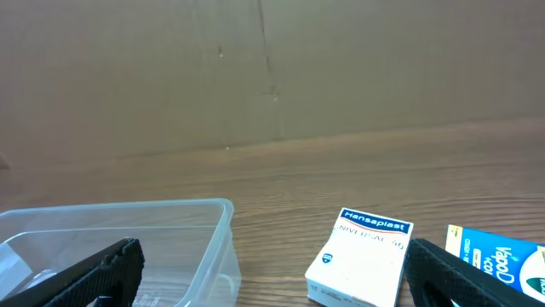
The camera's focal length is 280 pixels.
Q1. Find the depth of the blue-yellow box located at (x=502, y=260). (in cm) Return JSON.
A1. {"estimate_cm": 24.2}

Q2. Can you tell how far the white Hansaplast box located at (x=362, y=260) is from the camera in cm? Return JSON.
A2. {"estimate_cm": 26.1}

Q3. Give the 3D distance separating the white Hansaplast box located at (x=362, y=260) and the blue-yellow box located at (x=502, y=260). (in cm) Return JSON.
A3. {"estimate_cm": 12.0}

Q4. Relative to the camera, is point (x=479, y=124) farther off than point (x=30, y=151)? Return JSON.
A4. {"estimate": false}

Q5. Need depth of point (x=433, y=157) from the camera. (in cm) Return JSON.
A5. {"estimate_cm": 46.5}

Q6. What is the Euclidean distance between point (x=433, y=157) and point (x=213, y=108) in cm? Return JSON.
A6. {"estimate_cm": 45.8}

